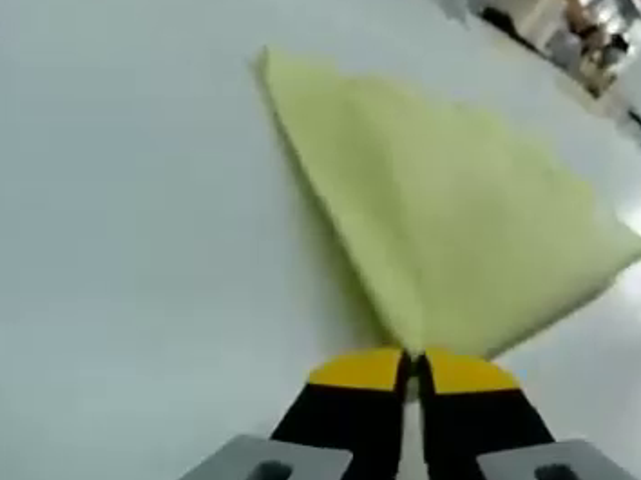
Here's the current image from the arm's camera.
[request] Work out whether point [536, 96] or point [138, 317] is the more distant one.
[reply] point [536, 96]
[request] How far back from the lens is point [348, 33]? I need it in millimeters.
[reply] 372mm
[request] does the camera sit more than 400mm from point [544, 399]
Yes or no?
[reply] no
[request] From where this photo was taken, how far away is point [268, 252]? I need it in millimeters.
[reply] 162mm
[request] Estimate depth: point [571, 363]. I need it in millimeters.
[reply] 190mm
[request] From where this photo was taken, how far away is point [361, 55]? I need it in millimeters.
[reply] 342mm
